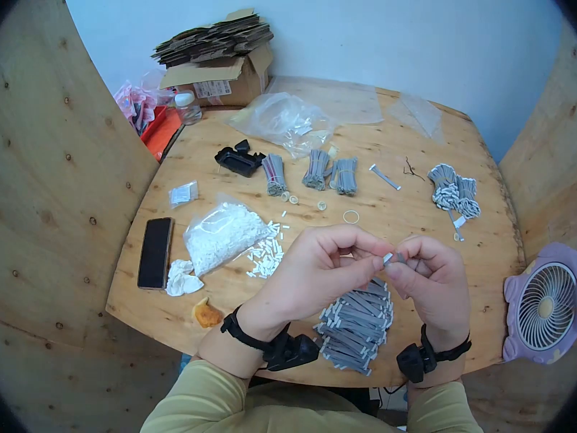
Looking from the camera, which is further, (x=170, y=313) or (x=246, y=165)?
(x=246, y=165)

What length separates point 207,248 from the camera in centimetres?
38.4

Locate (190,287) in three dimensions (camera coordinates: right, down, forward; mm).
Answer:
(-187, 138, 381)

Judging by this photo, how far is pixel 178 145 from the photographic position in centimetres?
58.6

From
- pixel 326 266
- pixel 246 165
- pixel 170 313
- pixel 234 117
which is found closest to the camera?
pixel 326 266

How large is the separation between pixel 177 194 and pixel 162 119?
0.366 metres

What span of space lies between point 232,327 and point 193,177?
422 mm

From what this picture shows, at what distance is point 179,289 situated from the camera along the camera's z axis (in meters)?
0.378

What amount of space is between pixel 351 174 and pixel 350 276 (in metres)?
0.332

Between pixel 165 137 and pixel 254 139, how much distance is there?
307 mm

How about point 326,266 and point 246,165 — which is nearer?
point 326,266

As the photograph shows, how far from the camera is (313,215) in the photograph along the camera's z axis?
1.483 ft

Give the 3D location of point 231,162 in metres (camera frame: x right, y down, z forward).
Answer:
(-0.141, -0.133, 0.523)

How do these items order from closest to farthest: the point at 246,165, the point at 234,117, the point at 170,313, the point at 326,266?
the point at 326,266
the point at 170,313
the point at 246,165
the point at 234,117

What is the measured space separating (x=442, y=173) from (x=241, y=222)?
0.483 metres

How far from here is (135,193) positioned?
48.4 cm

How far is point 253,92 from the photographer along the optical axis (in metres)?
0.617

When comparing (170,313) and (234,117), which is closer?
(170,313)

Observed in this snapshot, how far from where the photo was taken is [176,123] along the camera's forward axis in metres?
0.635

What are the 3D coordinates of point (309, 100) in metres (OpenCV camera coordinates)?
(0.071, -0.386, 0.665)

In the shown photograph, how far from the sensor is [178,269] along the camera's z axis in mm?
385

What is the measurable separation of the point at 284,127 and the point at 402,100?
49.0 centimetres

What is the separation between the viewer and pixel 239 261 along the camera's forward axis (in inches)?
16.21
